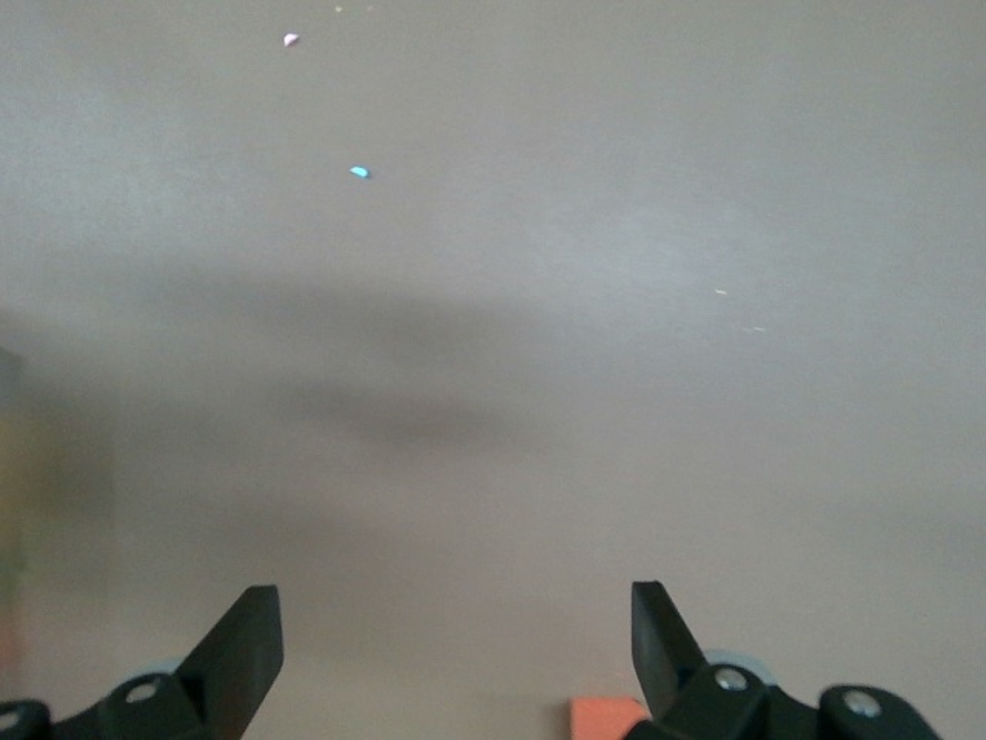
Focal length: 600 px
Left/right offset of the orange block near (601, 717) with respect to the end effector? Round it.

right 10 cm

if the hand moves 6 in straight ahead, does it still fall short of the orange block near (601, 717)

yes

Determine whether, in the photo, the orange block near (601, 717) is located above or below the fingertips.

below

